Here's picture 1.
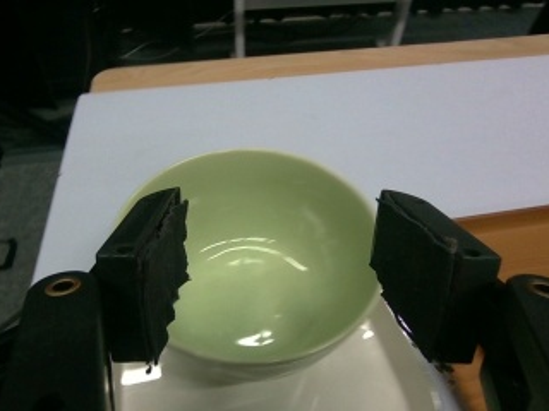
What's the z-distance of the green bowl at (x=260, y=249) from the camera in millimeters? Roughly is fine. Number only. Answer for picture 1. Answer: 228
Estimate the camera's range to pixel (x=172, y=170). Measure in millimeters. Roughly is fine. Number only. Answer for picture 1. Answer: 192
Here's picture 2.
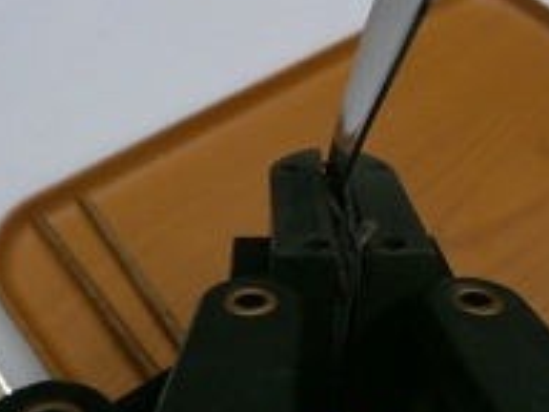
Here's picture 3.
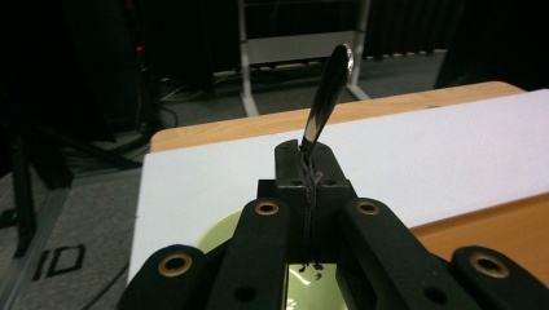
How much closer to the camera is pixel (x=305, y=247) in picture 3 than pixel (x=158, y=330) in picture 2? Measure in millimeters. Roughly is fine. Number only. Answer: 165
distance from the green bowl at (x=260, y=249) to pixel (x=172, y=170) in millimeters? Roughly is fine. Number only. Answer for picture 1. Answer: 73
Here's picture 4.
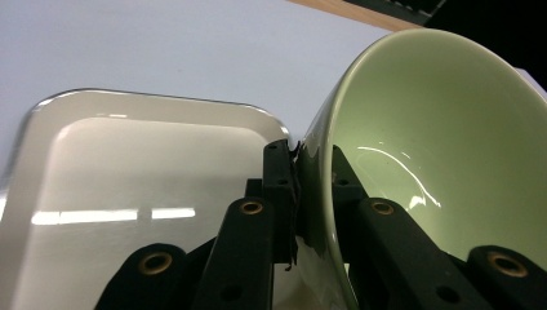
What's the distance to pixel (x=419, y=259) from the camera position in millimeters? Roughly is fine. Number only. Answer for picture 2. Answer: 79
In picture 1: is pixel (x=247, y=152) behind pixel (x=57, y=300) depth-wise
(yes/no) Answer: Yes
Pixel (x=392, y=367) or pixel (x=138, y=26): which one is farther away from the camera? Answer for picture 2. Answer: pixel (x=138, y=26)
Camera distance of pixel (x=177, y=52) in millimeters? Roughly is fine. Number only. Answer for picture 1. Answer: 1694
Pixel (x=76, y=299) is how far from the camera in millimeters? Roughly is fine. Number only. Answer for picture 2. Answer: 250
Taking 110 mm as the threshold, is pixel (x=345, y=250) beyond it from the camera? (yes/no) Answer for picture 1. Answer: Yes
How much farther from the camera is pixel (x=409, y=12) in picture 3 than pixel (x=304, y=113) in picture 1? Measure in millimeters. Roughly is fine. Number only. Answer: 1751
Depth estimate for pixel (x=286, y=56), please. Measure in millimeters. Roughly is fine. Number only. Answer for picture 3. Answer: 1712
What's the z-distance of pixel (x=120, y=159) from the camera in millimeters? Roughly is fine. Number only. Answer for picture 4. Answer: 167
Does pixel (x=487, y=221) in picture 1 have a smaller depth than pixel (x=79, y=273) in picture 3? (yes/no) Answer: Yes
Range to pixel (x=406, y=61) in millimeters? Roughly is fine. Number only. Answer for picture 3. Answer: 2252
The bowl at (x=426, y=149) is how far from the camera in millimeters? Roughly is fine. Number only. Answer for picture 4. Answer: 171
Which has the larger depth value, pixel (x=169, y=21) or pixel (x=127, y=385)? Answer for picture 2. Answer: pixel (x=169, y=21)
